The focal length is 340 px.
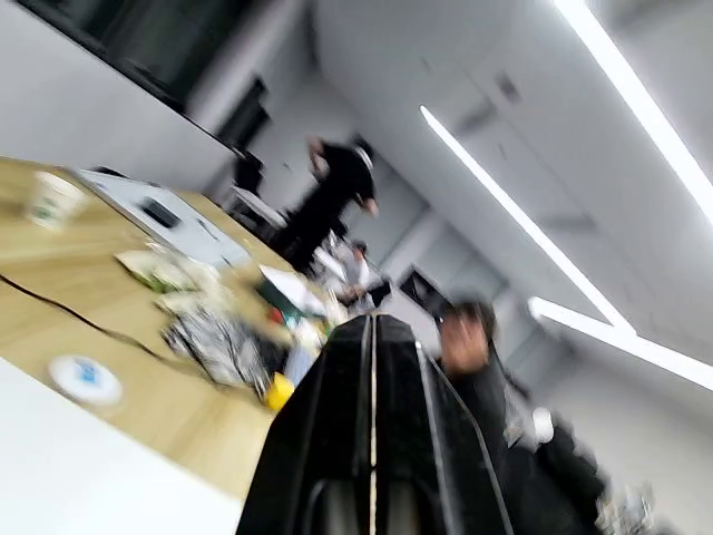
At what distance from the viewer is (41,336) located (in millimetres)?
449

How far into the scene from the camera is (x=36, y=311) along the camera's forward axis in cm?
47.5

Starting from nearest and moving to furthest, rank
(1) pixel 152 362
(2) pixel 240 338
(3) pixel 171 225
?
(1) pixel 152 362 < (2) pixel 240 338 < (3) pixel 171 225

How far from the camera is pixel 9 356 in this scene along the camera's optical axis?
39.2 centimetres

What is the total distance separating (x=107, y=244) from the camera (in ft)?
2.471

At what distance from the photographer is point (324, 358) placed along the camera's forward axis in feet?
0.243

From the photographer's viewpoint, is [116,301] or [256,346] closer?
[116,301]

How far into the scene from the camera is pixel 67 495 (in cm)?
31.5

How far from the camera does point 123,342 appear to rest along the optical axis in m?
0.551

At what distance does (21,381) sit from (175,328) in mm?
302

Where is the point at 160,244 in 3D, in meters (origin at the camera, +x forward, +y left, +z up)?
(0.932, 0.565, 0.132)

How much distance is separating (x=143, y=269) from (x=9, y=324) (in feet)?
1.126

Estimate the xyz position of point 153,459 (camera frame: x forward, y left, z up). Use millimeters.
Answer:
(412, 259, -204)

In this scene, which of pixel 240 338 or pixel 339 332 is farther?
pixel 240 338

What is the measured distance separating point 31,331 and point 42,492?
0.243 meters

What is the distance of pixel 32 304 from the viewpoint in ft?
1.573

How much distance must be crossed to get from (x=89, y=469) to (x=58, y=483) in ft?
0.104

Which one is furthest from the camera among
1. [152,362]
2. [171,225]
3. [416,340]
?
[171,225]

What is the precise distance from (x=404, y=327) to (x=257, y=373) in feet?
2.334

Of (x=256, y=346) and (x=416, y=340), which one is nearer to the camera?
(x=416, y=340)

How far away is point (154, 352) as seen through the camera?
23.07 inches

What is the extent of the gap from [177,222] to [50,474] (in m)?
0.984

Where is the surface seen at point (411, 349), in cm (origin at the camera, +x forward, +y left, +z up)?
(7.7, -1.0, -1.3)
